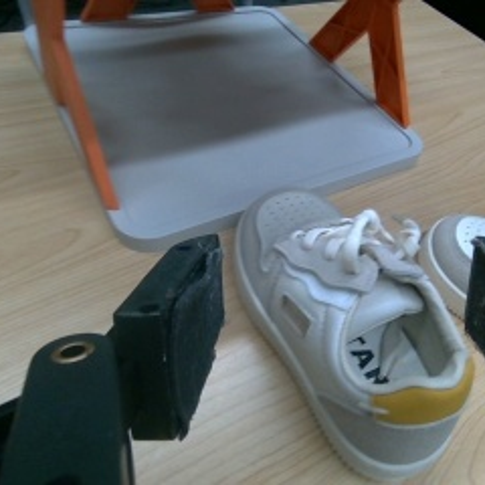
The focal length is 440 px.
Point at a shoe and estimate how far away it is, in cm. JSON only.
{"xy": [342, 304], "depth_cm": 18.0}
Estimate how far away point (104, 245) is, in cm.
25.2
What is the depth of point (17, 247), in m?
0.241
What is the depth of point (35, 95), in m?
0.324
